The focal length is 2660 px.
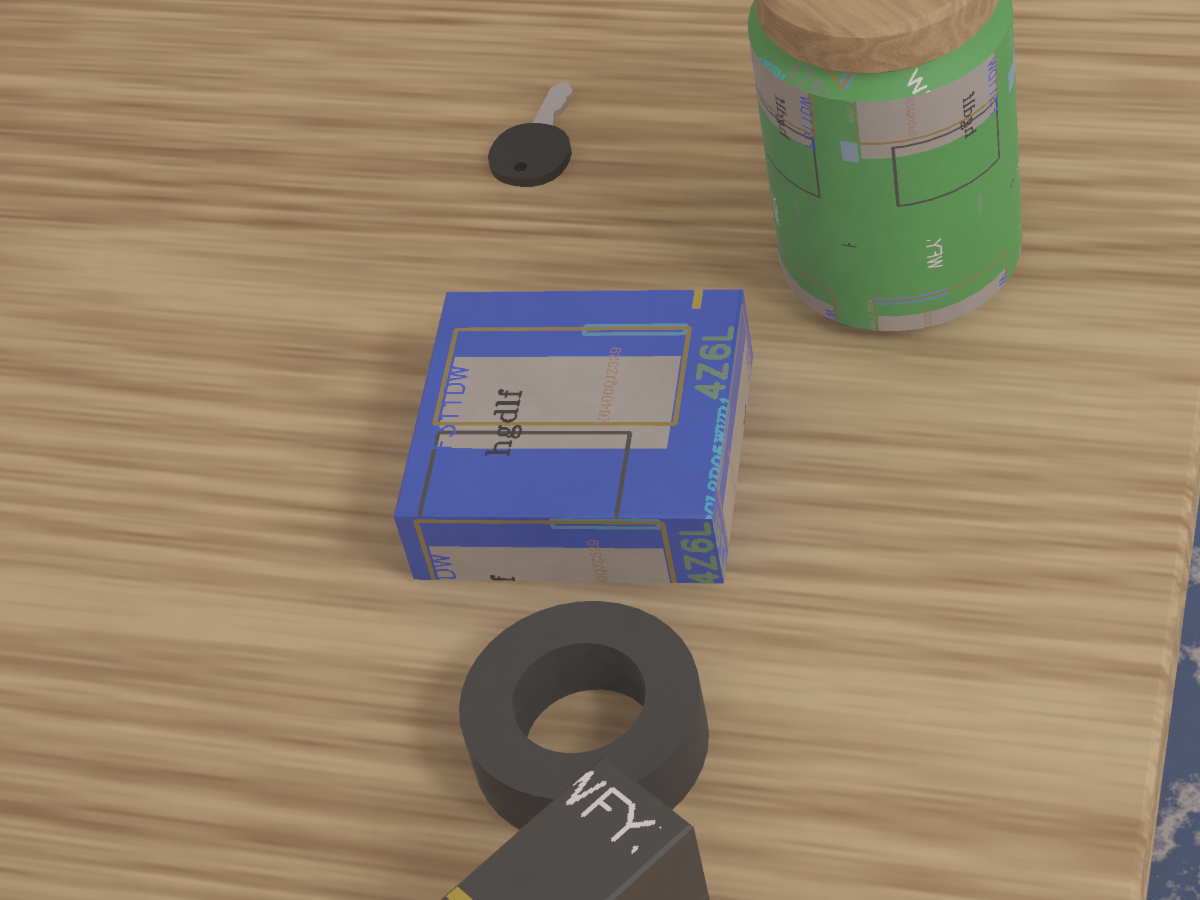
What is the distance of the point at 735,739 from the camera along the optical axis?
63.8 centimetres

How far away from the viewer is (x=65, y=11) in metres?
0.87

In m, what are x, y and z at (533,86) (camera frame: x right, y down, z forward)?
(-0.020, -0.110, 0.808)

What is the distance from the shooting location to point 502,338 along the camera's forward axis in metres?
0.70

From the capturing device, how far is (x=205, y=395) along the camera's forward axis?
2.432ft

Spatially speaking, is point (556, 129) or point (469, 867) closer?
point (469, 867)

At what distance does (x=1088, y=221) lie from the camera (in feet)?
2.41

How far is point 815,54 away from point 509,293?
11.3 cm

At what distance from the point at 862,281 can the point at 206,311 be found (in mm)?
193

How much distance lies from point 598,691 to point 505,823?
4.3cm

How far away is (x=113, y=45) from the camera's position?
0.85 meters

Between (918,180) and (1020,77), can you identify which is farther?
(1020,77)

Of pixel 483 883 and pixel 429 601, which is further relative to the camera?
pixel 429 601

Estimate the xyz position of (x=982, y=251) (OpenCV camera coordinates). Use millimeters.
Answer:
(100, -52, 698)

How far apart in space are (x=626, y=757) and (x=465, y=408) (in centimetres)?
11.5

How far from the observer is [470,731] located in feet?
2.06

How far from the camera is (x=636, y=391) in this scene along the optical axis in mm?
681
